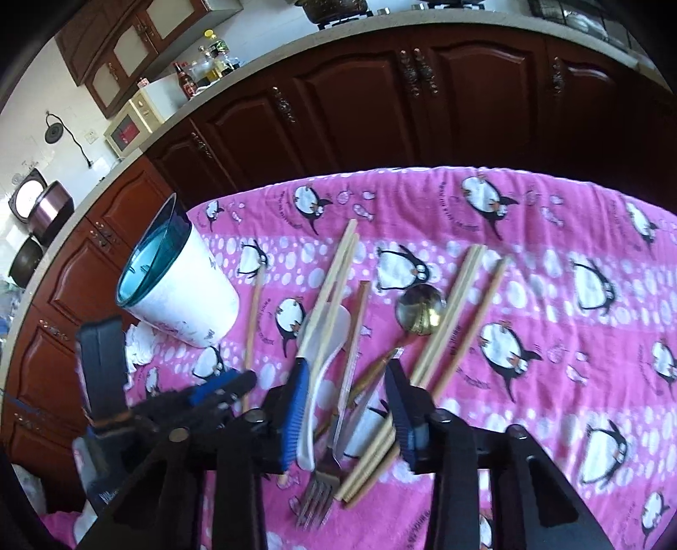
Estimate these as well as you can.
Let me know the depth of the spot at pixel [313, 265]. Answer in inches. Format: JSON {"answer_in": 11.0}
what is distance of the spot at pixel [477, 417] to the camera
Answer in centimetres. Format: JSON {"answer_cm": 14.8}
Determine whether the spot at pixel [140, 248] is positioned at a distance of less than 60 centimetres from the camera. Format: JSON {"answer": true}
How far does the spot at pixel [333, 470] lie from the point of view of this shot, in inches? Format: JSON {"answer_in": 6.3}
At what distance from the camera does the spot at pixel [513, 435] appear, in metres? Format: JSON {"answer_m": 0.063}
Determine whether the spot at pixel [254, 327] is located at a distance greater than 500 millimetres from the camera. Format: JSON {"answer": false}
